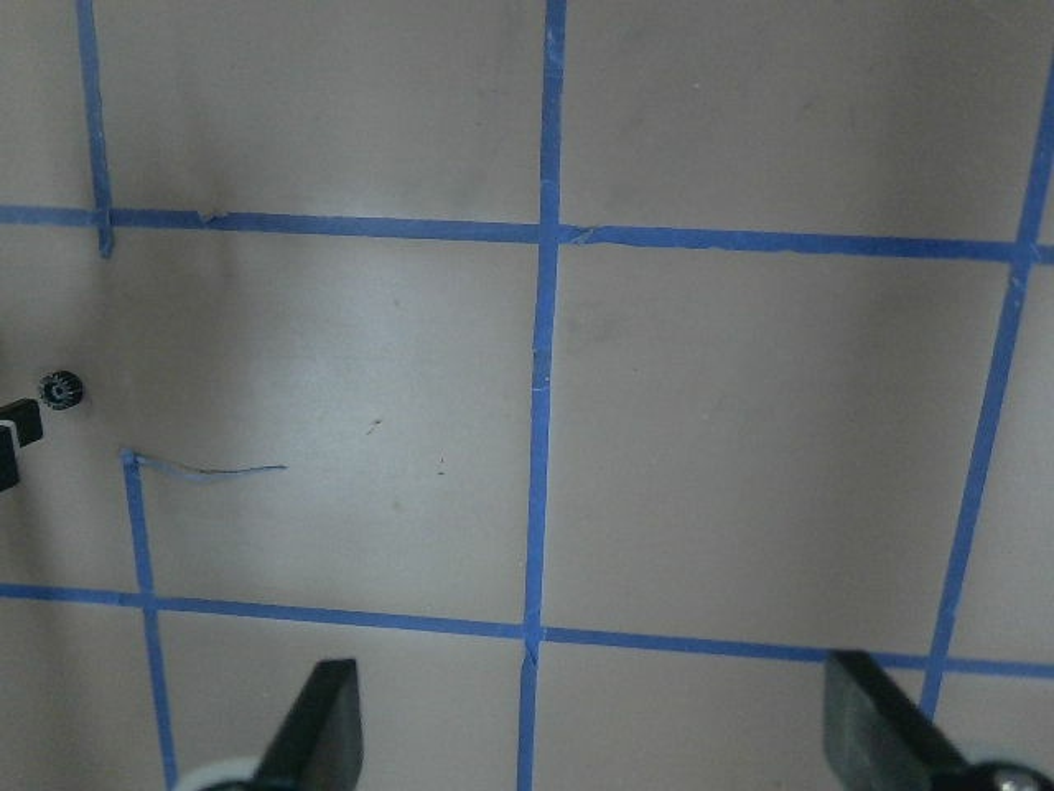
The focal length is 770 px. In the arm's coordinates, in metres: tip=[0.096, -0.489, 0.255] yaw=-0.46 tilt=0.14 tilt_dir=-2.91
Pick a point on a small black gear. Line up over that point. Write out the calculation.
Small black gear: at (60, 388)
Spot straight below the gripper: (603, 402)
Gap right in the picture: about -0.318 m
Gap up in the picture: about 0.011 m
Picture right, in the arm's axes = (cos(yaw), sin(yaw)) = (cos(-0.46), sin(-0.46)) = (0.896, -0.444)
Picture up, in the arm's axes = (-sin(yaw), cos(yaw)) = (0.444, 0.896)
Move = gap right * picture right + gap up * picture up = -0.318 * (0.896, -0.444) + 0.011 * (0.444, 0.896) = (-0.280, 0.151) m
Target = tip + move = (0.096, -0.489) + (-0.280, 0.151) = (-0.184, -0.338) m
Distance to move = sqrt((-0.280)^2 + 0.151^2) = 0.318 m
Lined up before moving (within 0.02 m)? 0.318 >= 0.02, so no
